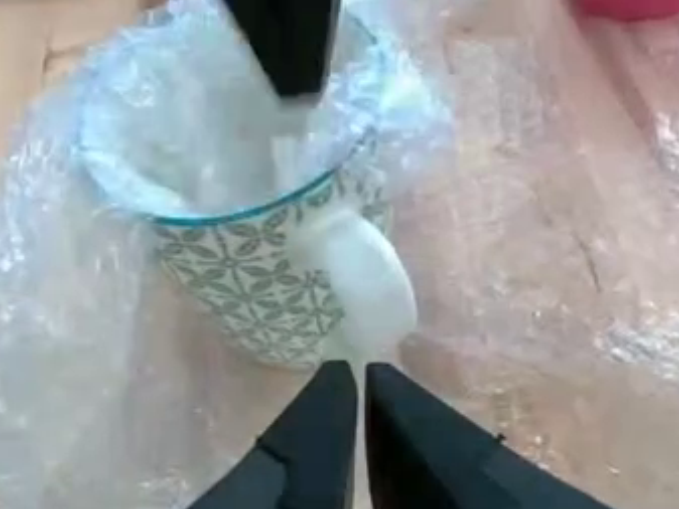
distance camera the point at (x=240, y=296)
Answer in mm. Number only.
174
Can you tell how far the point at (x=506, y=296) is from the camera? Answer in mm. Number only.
248
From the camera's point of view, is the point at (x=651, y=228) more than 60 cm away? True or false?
False.
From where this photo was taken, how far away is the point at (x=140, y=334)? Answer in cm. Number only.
26.0
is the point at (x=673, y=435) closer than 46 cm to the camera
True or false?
True.
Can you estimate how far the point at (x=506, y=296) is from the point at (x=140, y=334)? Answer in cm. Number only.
14.5
